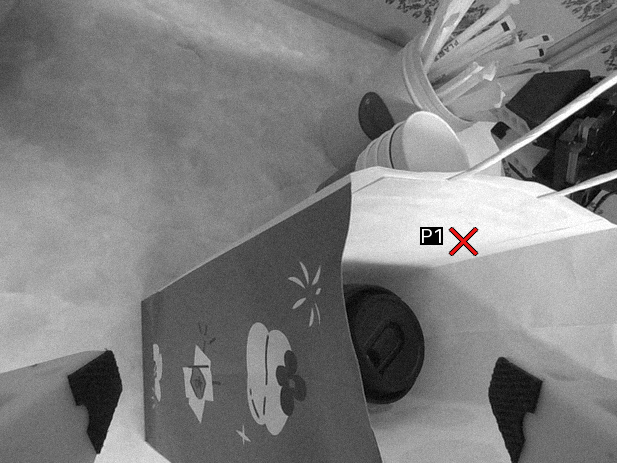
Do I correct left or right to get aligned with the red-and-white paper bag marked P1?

Right

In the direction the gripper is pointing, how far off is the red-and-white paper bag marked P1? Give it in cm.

14.8 centimetres

